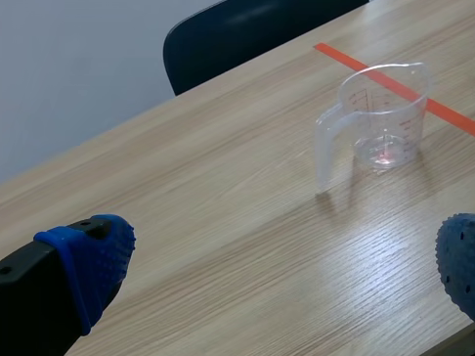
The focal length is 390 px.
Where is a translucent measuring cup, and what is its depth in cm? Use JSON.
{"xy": [385, 85], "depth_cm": 42.2}
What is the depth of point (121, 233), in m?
0.100
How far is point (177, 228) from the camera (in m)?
0.462
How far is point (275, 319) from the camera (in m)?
0.342
